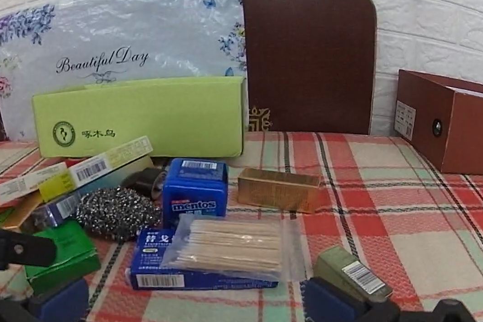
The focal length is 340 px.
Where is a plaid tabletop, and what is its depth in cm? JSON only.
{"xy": [399, 193], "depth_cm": 33.1}
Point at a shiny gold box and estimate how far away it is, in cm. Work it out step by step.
Position in the image: (278, 190)
Edge pixels: (237, 186), (318, 195)
Size in the image = √((318 − 237)² + (195 − 186)²) = 81 px
Physical size ≈ 8.2 cm
Distance = focal length × physical size ÷ size in the image = 340 × 8.2 ÷ 81 = 34.4 cm
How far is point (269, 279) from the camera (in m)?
0.220
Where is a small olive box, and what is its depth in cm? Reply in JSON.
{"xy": [353, 270], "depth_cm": 21.4}
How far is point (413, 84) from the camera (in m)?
0.412
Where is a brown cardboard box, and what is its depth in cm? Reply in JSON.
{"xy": [476, 129], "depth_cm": 31.5}
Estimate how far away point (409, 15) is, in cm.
42.0
